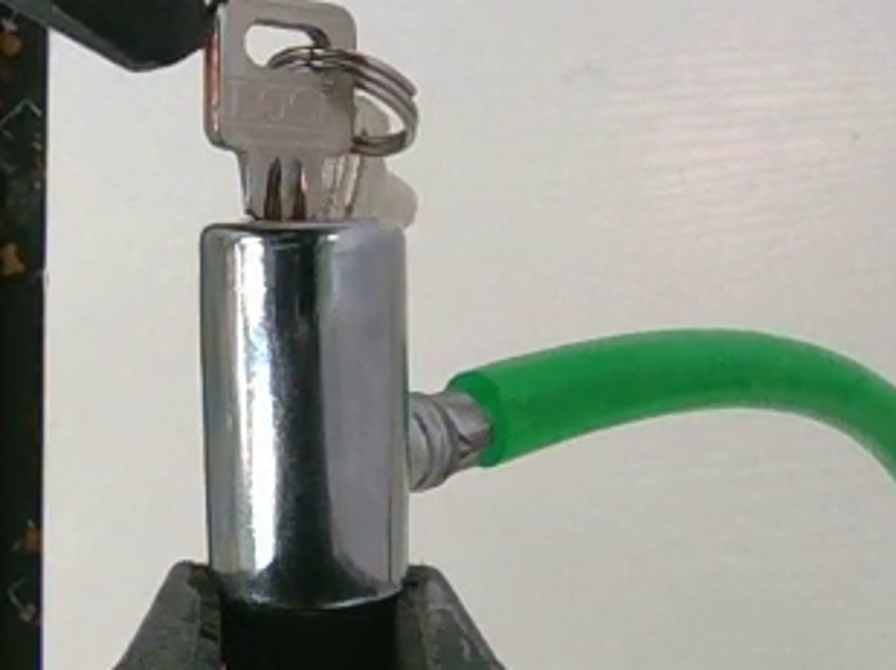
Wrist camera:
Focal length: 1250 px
Compared with the left side of the image, does the right side show more or less of the small silver key at 279,111?
less
Moving the chrome cylinder at 297,276 away from the photo's centre by pushing: which side is the pusher on, right or left?
right
Moving the small silver key at 279,111 away from the photo's centre by pulling: which side is the puller on, right or left?
left
